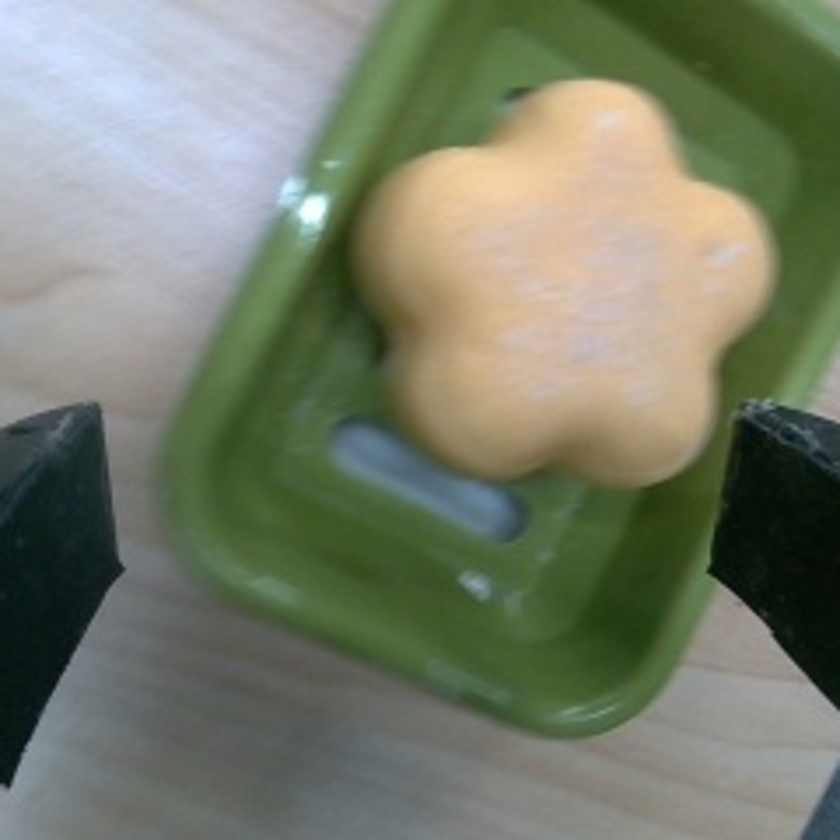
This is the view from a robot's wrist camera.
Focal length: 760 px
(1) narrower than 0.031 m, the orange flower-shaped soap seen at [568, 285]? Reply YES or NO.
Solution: NO
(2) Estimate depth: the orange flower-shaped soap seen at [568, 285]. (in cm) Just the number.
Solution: 11.1
